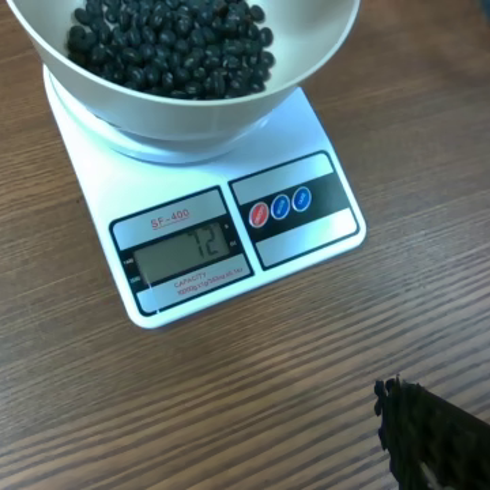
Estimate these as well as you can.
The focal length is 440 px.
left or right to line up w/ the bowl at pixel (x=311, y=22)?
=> Right
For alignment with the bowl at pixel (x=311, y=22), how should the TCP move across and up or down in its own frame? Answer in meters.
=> Right: 0.067 m, up: 0.076 m
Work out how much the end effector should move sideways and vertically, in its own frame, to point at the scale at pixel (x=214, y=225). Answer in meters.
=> Right: 0.016 m, down: 0.028 m
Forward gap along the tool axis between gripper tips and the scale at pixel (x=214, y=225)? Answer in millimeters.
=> Approx. 160 mm
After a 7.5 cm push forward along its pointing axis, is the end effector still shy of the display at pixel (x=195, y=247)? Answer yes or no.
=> Yes
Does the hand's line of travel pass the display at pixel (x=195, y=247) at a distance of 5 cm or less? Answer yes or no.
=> Yes
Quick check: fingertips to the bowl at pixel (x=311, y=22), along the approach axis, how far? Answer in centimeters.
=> Approx. 19.5 cm
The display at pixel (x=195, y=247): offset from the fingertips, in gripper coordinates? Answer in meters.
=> Right: 0.005 m, down: 0.037 m, forward: 0.151 m
